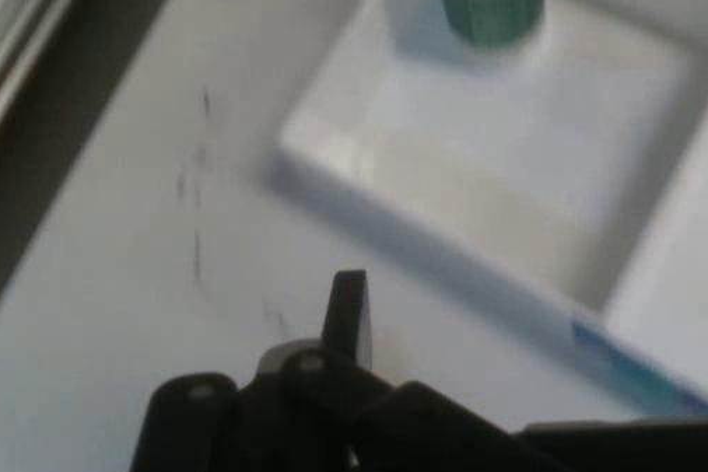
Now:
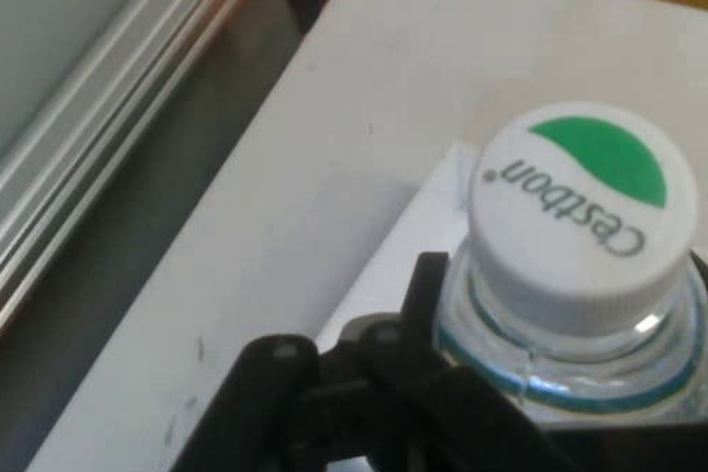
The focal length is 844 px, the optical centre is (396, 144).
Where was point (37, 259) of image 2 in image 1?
[33, 37]
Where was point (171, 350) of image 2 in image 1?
[174, 115]
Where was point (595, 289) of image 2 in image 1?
out of view
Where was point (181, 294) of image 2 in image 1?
[180, 61]
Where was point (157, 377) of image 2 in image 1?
[162, 141]
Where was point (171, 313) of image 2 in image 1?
[171, 79]
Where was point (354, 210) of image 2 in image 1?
out of view
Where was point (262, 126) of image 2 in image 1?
out of view
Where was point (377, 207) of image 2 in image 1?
out of view
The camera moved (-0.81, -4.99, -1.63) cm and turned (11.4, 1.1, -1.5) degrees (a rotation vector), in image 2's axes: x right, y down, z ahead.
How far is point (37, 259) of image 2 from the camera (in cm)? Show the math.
In image 1: (33, 37)
Lens distortion: small
With the camera's turn undone = (33, 37) rotated by (-11.4, -1.1, 1.5) degrees = (17, 196)
Shift in y = 196 - 259 = -63 px
Pixels from centre = 196 - 144 = 52 px
Depth = (focal length * move down - pixels from centre * move ahead) / shift = (844 * (-4.99) - 52 * (-1.63)) / (-63) = (-4211.56 - (-84.76)) / (-63) = -4126.8 / (-63) = 65.5 cm
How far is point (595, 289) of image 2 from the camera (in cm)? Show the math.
In image 1: out of view, so can't triangulate
Estimated depth ≈ 12.0 cm
